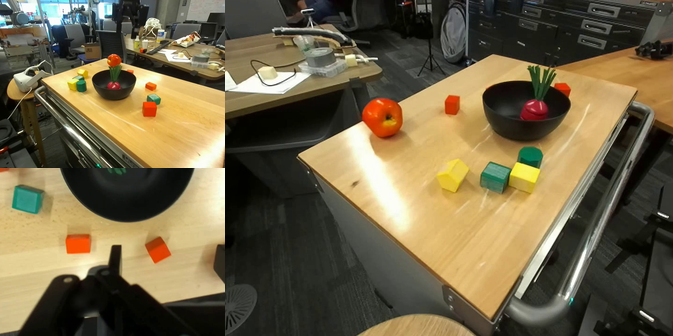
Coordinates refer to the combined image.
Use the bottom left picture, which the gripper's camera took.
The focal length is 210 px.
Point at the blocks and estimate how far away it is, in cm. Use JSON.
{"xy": [26, 200], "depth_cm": 29.6}
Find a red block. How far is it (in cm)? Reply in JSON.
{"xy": [158, 250], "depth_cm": 35.4}
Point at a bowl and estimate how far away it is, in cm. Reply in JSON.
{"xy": [135, 198], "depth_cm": 32.5}
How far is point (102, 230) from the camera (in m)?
0.36
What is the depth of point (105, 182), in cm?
31.8
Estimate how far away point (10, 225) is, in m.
0.33
